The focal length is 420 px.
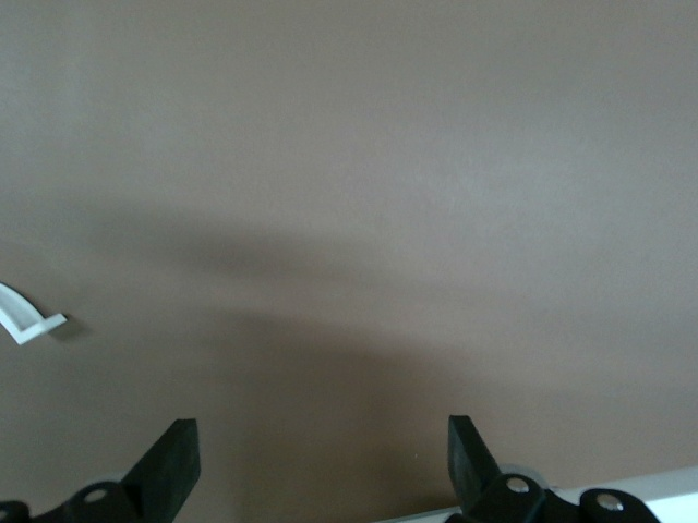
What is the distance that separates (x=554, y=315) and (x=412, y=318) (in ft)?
0.377

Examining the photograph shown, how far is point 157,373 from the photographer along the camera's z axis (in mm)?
343

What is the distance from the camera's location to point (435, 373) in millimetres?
345

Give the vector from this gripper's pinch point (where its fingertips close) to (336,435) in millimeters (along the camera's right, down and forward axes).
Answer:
(-3, 79, 187)

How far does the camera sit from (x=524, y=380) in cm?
34.6

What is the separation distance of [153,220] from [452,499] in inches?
13.30

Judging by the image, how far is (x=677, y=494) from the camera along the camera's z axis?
0.356m

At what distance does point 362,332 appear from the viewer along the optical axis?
0.341 m

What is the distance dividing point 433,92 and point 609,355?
256mm

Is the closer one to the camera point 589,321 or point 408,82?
point 408,82

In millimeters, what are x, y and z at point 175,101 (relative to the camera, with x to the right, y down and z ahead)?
(-135, -125, 319)

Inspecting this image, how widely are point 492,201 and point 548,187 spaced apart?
0.146 feet

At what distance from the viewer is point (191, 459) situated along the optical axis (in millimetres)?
144

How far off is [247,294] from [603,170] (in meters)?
0.296

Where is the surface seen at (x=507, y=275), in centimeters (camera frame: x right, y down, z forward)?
(12.4, 0.7, 33.6)

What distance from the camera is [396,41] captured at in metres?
0.315

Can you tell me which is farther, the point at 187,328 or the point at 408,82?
the point at 187,328

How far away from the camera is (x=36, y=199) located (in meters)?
0.327

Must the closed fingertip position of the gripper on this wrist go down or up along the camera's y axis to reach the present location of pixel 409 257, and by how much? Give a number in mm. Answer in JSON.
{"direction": "up", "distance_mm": 69}

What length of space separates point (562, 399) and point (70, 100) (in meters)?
0.456

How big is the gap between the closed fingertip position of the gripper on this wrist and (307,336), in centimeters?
17.9

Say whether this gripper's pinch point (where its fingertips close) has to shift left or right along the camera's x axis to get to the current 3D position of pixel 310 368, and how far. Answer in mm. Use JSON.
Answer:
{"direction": "left", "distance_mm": 24}

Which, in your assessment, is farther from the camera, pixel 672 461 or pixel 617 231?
pixel 672 461

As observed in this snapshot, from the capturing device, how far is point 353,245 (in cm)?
33.3

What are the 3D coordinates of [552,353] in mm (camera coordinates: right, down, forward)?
(164, 71, 344)
